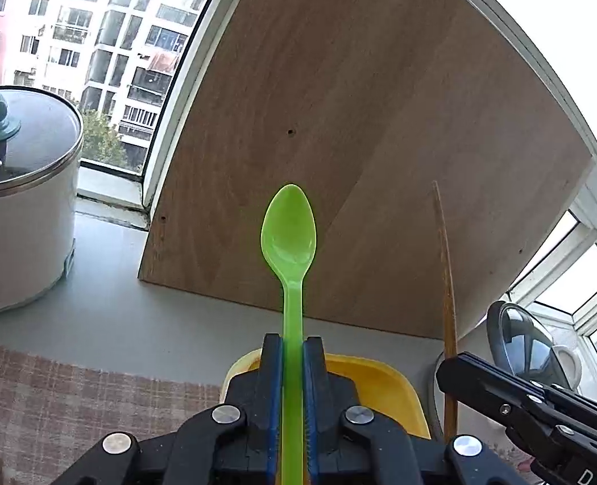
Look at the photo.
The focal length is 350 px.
Need to know how much deeper pixel x=366, y=179 is than pixel x=304, y=248. Roughly is fine.
Answer:
roughly 203 millimeters
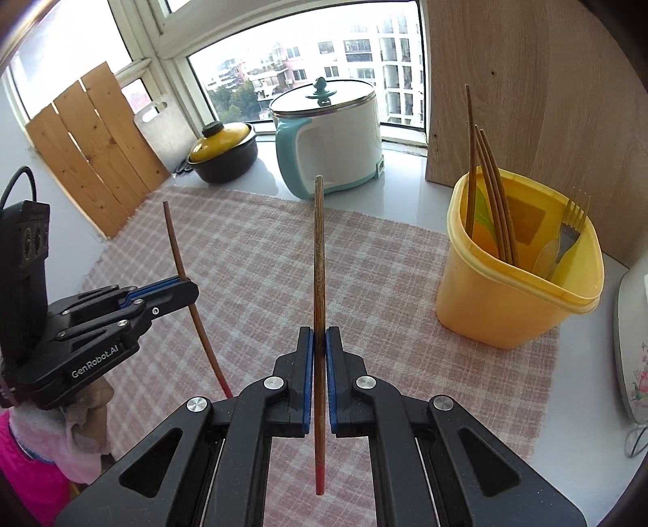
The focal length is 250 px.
Need to know how much deeper pixel x=237, y=84 is than pixel x=296, y=131. Roughly is fine.
Answer:
roughly 230 millimeters
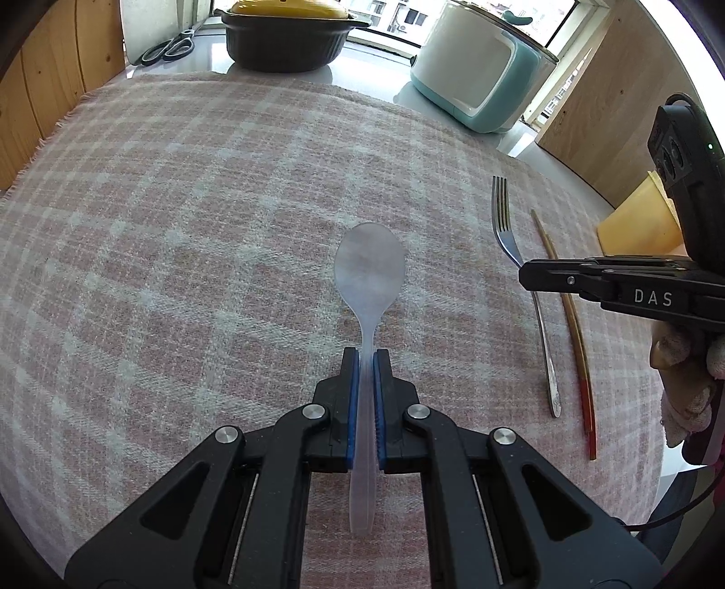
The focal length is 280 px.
Need to know how much deeper pixel x=377, y=160 is than pixel x=329, y=269. Roughly is fine.
Answer:
roughly 51 millimeters
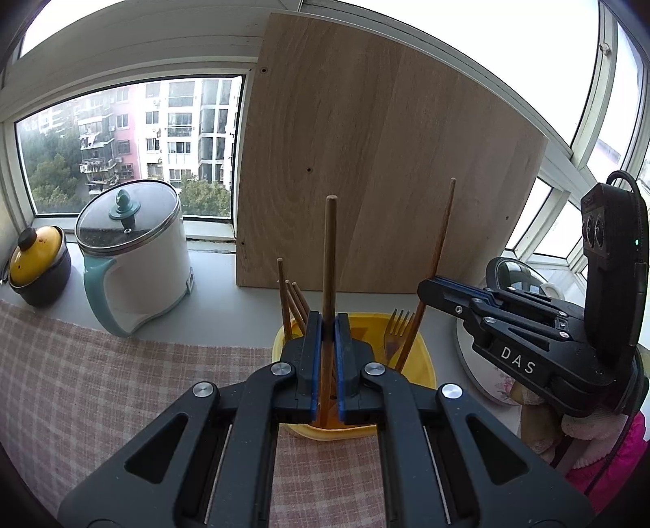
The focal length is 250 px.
Need to know how much deeper pixel x=239, y=333 is than pixel x=370, y=378. Roughly is fine.
Answer:
roughly 264 millimeters
